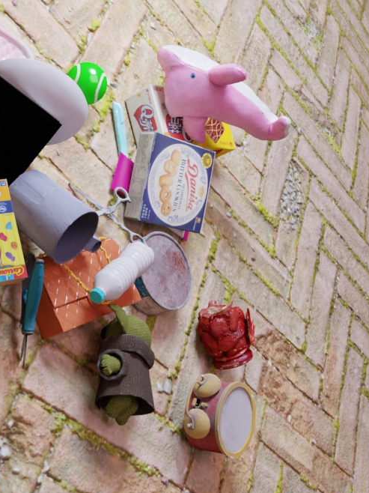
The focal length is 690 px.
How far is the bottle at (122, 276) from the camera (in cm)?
95.2
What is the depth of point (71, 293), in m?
0.94
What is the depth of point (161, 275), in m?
1.08
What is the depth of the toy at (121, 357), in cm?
97.1
